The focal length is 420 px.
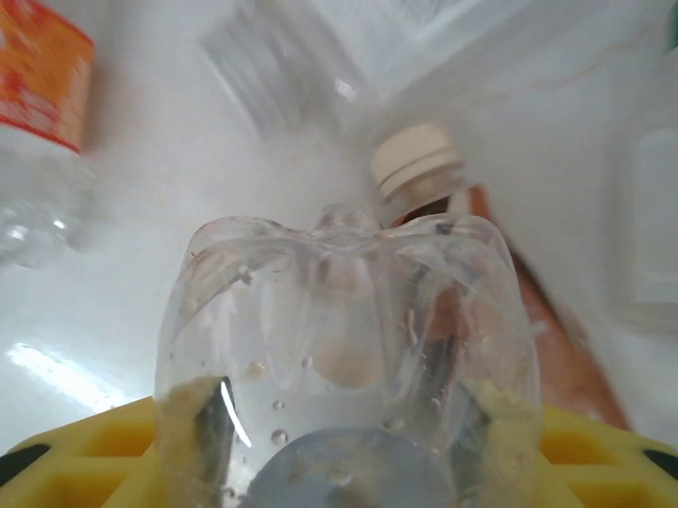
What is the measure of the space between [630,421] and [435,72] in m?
0.179

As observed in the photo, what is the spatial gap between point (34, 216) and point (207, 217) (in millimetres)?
71

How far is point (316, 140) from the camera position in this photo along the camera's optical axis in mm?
176

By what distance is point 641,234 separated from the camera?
0.607 feet

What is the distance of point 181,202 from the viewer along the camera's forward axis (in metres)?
0.174

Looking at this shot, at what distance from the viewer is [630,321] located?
18.6 cm

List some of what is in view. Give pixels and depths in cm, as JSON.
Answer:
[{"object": "brown bottle", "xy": [424, 175], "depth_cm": 14.7}]

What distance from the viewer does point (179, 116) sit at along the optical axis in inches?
6.81

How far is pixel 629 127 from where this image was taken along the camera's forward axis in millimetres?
183

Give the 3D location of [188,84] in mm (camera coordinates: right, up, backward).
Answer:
(-62, 71, -173)

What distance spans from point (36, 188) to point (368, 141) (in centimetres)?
13.9

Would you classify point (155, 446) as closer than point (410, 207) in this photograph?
Yes

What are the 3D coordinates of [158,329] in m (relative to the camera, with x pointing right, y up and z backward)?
(-0.075, -0.032, -0.173)

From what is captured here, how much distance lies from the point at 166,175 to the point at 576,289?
185 mm

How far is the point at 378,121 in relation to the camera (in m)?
0.177

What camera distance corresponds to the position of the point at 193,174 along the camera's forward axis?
174 mm

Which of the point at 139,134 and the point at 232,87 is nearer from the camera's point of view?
the point at 232,87

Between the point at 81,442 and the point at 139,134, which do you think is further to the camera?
the point at 139,134
